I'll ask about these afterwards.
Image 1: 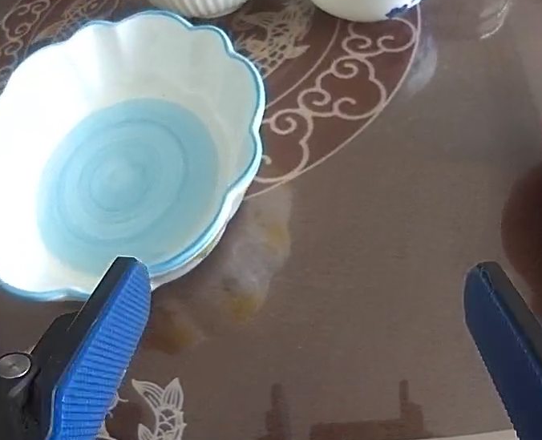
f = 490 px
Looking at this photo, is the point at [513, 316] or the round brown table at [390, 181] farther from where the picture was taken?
The round brown table at [390, 181]
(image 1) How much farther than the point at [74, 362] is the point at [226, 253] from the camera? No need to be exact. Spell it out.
One hundred seventy millimetres
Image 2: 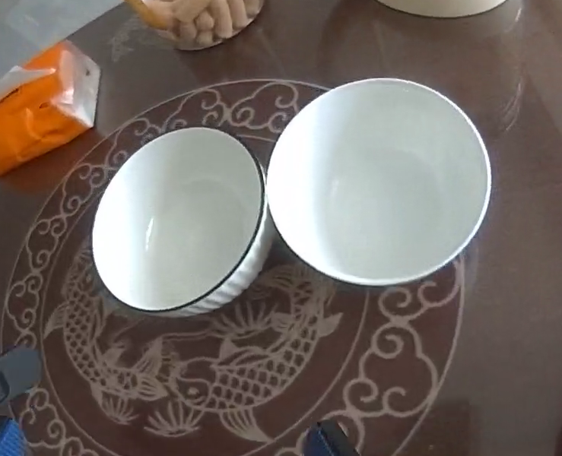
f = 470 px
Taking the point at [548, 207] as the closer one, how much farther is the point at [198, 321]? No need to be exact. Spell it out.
Forty-eight millimetres
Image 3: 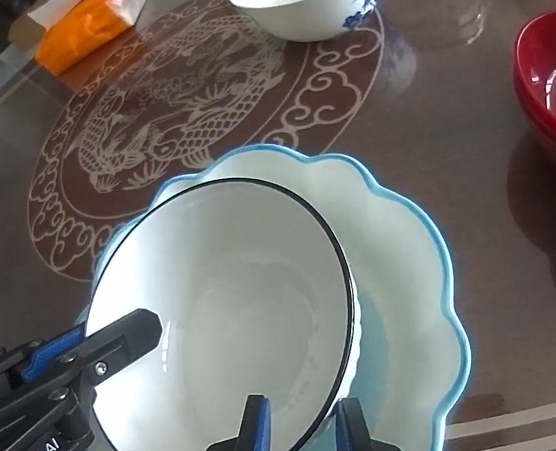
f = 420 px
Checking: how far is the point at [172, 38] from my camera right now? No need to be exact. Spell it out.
Three hundred eighty-six millimetres
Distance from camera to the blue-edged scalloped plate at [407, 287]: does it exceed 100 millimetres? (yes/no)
Yes
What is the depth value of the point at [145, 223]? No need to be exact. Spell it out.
One hundred seventy millimetres
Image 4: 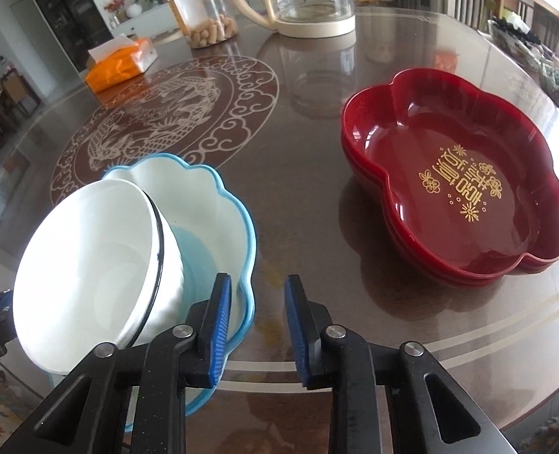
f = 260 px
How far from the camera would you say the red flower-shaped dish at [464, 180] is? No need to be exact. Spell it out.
One hundred fifty millimetres
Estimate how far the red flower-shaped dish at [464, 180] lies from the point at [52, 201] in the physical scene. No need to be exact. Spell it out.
Four hundred fifty-one millimetres
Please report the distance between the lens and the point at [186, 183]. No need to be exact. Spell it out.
One hundred fifty-seven millimetres
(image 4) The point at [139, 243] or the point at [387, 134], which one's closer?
The point at [139, 243]
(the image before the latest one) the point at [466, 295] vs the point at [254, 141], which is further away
The point at [254, 141]
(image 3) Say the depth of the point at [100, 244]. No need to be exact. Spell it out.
Two hundred eighty-eight millimetres
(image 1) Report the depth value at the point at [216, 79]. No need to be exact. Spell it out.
Two hundred fifty-nine millimetres
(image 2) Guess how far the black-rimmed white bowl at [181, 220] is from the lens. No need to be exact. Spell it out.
Two hundred ninety-one millimetres
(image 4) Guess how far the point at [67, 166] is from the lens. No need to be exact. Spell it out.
Two hundred eighty-five millimetres
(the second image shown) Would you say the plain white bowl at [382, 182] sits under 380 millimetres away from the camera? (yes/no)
Yes
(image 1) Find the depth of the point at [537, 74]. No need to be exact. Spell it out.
Two hundred seventy-two millimetres
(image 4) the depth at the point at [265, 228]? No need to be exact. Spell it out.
One hundred eighty-three millimetres
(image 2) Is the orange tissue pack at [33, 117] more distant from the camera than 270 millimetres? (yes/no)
Yes
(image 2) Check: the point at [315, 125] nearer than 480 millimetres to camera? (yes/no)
Yes
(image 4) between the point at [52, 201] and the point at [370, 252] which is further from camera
The point at [52, 201]
